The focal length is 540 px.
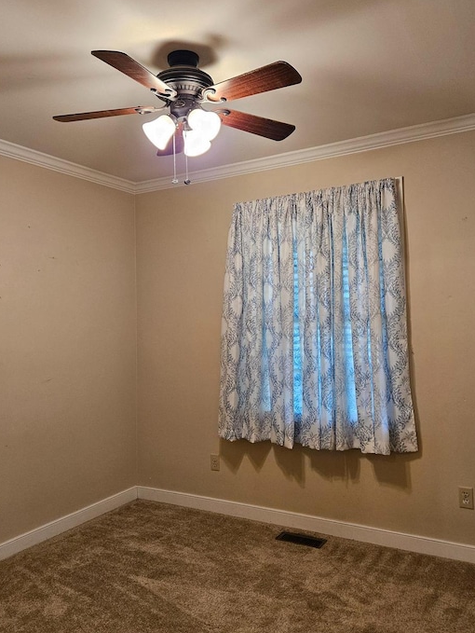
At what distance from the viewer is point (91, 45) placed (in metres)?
2.18

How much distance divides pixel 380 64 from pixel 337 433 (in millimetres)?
2096

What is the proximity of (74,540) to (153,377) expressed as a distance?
132cm

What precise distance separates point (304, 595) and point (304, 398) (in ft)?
3.82

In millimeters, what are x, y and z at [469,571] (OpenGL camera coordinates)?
(1271, -1397, -3008)

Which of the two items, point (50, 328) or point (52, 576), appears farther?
point (50, 328)

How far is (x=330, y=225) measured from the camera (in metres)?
3.50

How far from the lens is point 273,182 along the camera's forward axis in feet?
12.5

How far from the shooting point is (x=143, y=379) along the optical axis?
435 cm

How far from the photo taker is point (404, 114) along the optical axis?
3.04m

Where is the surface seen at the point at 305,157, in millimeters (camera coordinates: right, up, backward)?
(453, 1071, -3650)

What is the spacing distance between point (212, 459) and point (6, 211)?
2230 millimetres

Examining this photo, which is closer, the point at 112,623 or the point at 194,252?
the point at 112,623

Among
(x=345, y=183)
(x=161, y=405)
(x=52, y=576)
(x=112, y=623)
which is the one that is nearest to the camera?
(x=112, y=623)

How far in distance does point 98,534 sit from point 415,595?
199 centimetres

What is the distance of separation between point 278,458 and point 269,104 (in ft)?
7.50

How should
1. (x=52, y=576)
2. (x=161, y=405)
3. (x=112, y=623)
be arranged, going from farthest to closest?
(x=161, y=405), (x=52, y=576), (x=112, y=623)

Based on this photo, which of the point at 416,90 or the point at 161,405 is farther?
the point at 161,405

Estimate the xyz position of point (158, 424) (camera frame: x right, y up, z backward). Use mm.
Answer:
(-621, -852, -4270)

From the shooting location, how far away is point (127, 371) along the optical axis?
14.1 ft

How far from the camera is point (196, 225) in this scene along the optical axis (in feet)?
13.5

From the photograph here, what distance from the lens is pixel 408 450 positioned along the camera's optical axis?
3.23 meters

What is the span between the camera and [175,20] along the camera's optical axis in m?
2.02
